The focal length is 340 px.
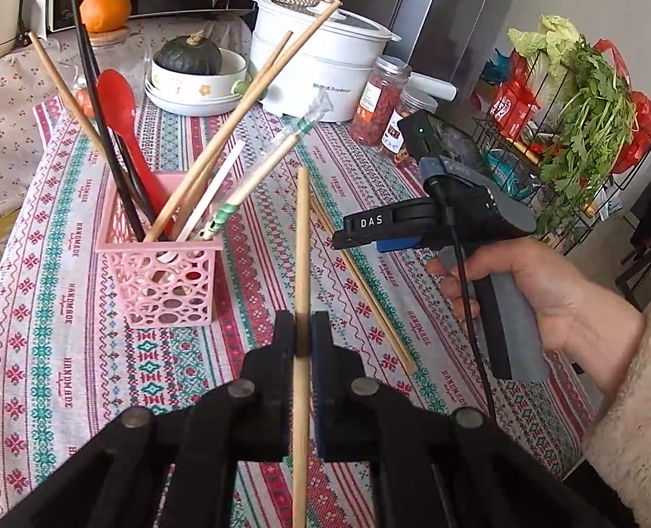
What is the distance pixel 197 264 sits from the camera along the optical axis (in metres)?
0.197

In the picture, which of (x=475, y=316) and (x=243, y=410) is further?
(x=475, y=316)

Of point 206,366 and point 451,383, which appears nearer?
point 206,366

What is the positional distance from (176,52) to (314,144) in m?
0.247

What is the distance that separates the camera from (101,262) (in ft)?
0.837

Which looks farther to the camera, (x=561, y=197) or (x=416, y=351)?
(x=561, y=197)

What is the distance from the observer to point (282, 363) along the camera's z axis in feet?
0.287

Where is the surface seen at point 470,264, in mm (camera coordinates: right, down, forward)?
(95, 2, 210)

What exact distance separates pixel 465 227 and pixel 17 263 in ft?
1.207

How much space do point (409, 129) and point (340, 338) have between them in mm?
180

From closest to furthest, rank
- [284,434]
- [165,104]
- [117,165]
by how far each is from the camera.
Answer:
[284,434] < [117,165] < [165,104]

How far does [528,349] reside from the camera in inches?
7.47

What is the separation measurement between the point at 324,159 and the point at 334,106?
0.340 ft

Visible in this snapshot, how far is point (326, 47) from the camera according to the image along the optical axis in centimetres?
40.5

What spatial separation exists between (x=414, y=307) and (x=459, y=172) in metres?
0.159

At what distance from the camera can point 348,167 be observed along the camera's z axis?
1.521ft

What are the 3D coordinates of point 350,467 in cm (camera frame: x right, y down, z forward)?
(2.0, 14.7, 21.2)

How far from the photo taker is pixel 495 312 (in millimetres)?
206

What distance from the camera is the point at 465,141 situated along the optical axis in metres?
0.256

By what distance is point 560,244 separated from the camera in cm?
49.4

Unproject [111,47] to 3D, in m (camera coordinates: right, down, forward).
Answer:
(-0.287, -0.290, 0.321)

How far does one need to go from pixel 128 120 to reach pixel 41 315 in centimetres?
17.2

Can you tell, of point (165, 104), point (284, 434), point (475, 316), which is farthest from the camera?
point (165, 104)
